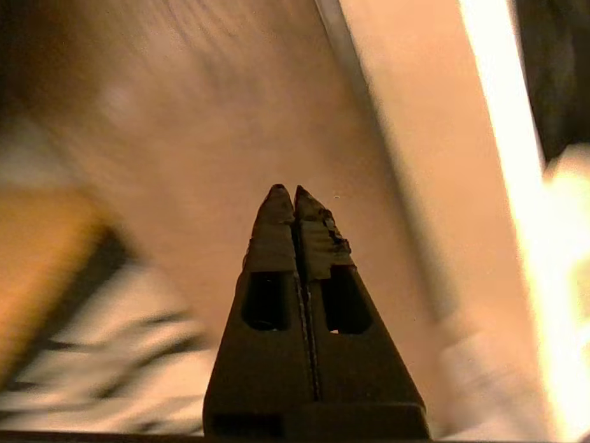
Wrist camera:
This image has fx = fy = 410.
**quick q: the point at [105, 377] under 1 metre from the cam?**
yep

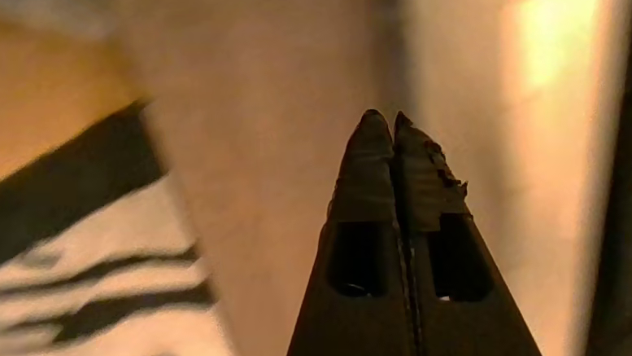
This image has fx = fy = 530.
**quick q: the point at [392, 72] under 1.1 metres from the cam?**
yep

